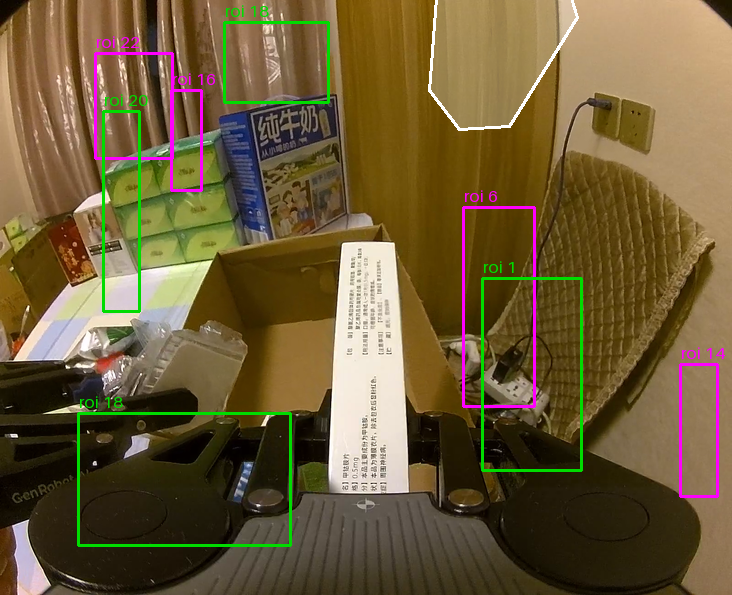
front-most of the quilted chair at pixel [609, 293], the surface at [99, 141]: the quilted chair at pixel [609, 293]
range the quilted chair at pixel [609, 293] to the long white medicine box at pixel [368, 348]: 23 in
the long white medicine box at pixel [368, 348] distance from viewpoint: 4 in
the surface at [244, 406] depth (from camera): 15 in
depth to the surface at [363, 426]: 4 in
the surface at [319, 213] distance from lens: 27 in
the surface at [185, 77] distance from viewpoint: 42 in
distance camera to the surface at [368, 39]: 20 in
